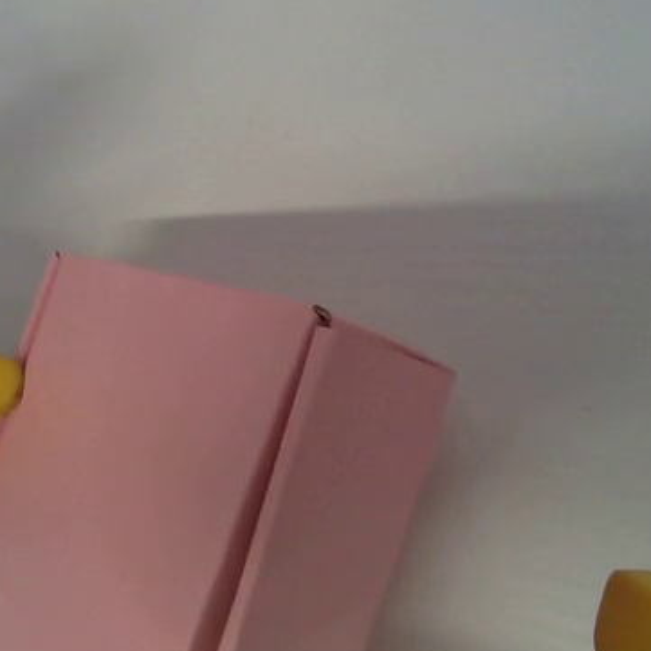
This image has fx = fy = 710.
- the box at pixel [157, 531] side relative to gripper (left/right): left
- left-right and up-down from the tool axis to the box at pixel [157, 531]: left by 0.02m, then down by 0.03m
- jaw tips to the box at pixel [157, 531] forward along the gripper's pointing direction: 0.05m
